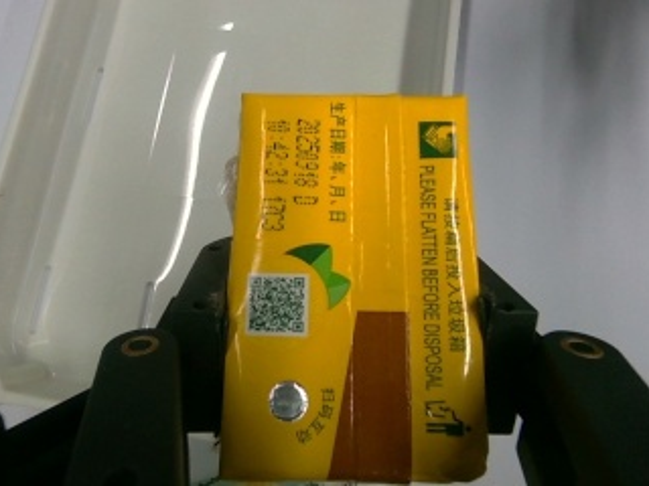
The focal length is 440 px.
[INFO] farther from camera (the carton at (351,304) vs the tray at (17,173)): tray
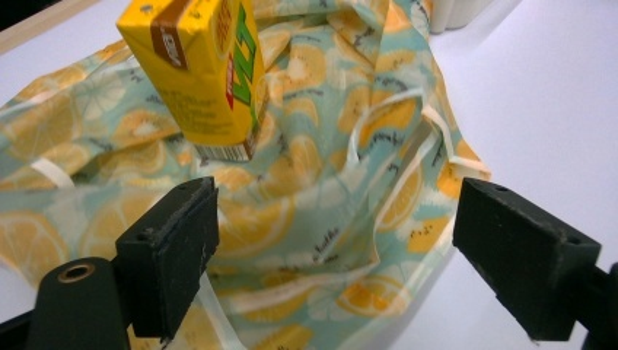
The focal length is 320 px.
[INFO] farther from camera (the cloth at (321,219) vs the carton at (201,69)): carton
